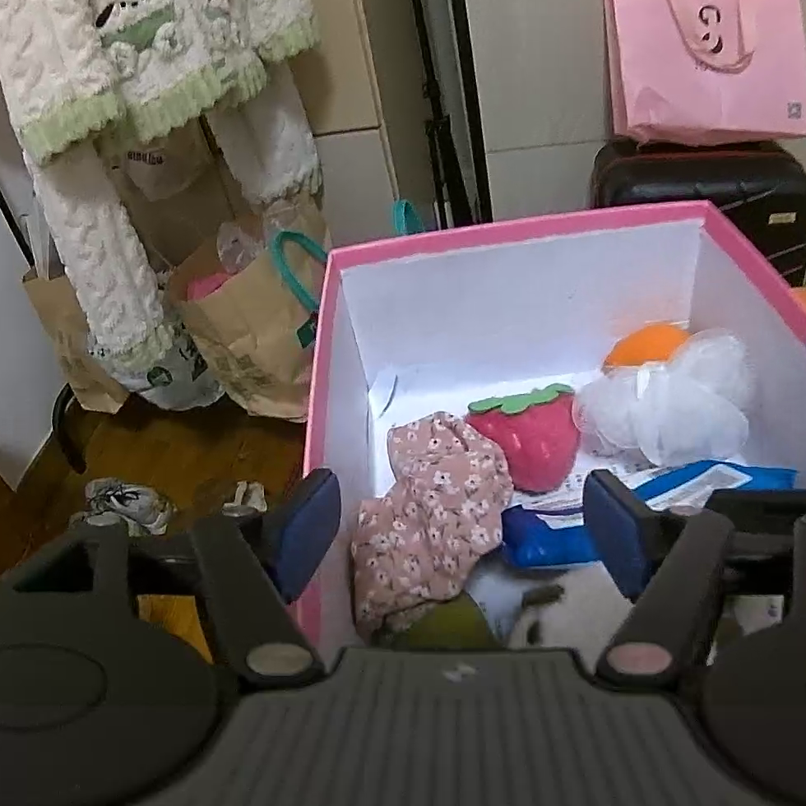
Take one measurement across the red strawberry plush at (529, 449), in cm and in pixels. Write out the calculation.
Real size ≈ 5.1 cm
Edges: (518, 394), (538, 492)
Size in the image = √((538 − 518)² + (492 − 394)²) = 100 px
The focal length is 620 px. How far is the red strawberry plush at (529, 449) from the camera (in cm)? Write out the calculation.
Depth = focal length × real size ÷ size in the image = 620 × 5.1 ÷ 100 = 31.6 cm
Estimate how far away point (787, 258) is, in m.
0.870
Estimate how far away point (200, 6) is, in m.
0.708
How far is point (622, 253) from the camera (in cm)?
31.5
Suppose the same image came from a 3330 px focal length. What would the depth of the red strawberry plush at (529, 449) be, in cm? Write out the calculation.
Depth = focal length × real size ÷ size in the image = 3330 × 5.1 ÷ 100 = 169.8 cm
